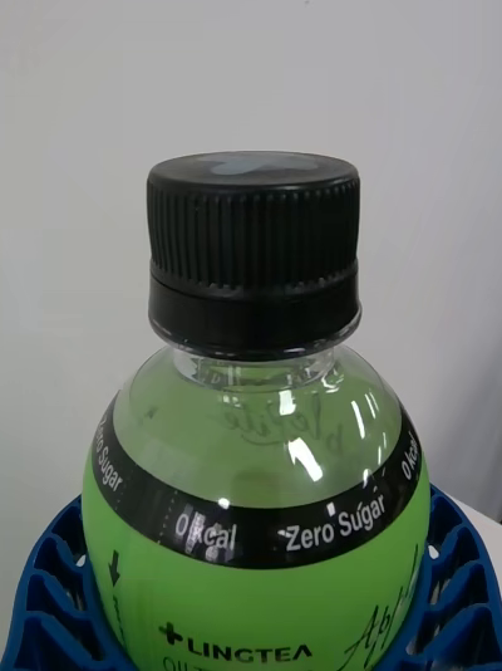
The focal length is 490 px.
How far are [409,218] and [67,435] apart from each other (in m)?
0.322

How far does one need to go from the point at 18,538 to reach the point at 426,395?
0.468 meters

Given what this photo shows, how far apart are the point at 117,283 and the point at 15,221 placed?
5.6 cm

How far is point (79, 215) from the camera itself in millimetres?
226

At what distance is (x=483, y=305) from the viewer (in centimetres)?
60.6

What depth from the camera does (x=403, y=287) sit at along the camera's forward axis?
0.452m

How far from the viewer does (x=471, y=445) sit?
774mm

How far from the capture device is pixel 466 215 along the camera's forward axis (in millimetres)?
487

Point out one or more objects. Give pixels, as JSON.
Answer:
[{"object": "bottle", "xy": [257, 510]}]

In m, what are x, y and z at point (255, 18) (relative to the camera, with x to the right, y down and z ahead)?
(0.002, -0.171, 0.256)

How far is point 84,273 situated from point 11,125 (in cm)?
7.0

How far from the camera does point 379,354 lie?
465mm

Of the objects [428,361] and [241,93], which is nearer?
[241,93]

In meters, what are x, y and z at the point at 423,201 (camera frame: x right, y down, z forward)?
(0.153, -0.119, 0.427)

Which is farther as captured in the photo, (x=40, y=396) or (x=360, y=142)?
(x=360, y=142)

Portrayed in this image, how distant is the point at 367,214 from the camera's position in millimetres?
377

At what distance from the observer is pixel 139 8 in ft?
0.708

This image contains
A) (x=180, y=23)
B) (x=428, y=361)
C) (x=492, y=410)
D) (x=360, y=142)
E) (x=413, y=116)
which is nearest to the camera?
(x=180, y=23)
